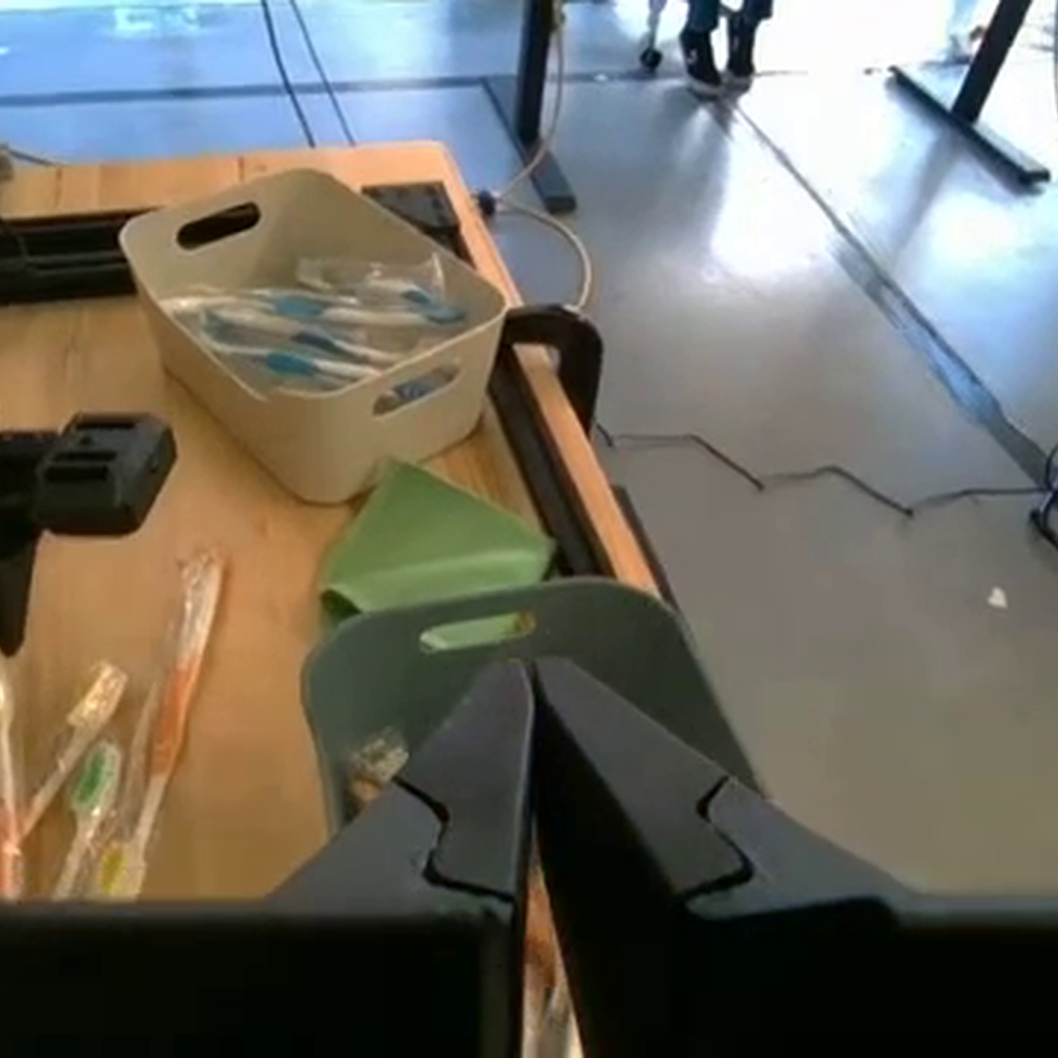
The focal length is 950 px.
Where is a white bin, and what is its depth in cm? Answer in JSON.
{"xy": [324, 442], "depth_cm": 46.2}
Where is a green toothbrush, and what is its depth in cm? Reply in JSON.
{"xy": [95, 783], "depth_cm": 37.8}
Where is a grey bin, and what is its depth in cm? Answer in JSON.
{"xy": [383, 680], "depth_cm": 36.8}
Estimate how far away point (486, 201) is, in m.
2.388
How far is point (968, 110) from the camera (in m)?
2.801
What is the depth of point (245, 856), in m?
0.367
